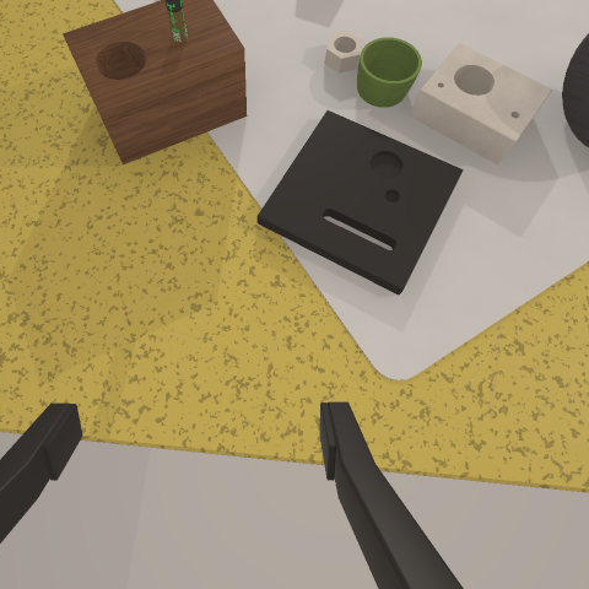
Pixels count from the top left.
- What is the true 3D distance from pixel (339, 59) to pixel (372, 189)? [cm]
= 11.5
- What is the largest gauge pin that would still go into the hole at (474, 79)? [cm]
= 2.8
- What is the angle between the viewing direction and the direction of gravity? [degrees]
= 21
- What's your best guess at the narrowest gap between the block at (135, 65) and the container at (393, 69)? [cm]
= 8.5
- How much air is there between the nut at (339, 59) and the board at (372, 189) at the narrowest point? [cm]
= 4.6
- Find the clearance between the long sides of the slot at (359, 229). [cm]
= 0.9
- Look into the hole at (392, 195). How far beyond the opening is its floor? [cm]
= 0.4
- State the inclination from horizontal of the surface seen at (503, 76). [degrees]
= 0
